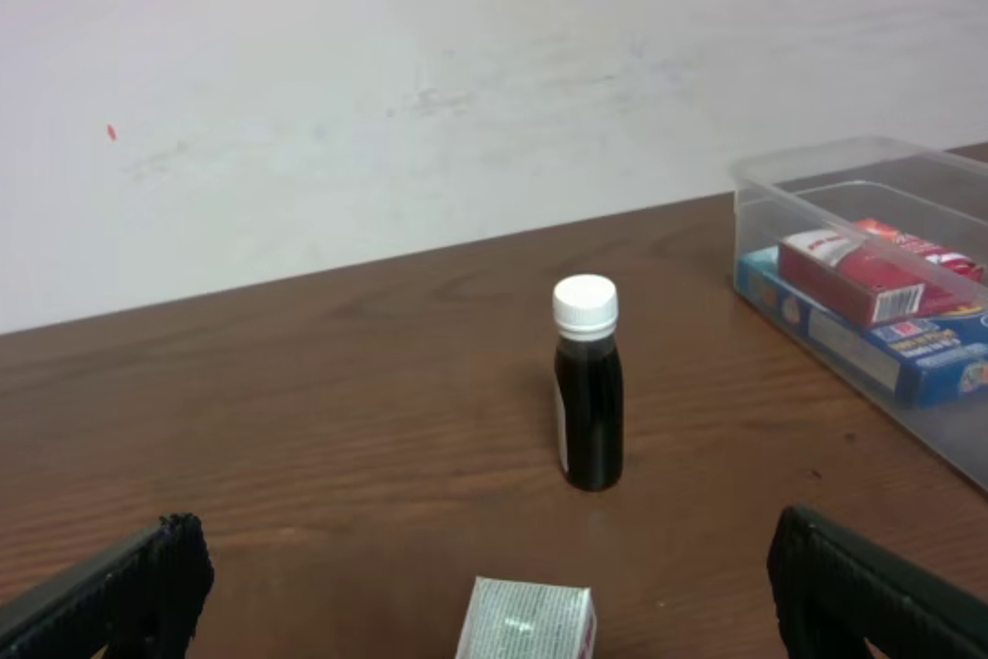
Operator: The arm sets a ruler down so it separates the white cap at (586, 291) from the red pack at (829, 266). Which side of the ruler is the red pack at (829, 266) on in the image, left or right?
Robot: right
Operator: The red pack at (829, 266) never gets reached by a sideways scan starting at the image centre if the scan goes which way, right or left?
Robot: left
Operator: If this photo were printed on thin paper and viewed from the printed side, on which side would the container at (955, 367) be: left or right?
Robot: right
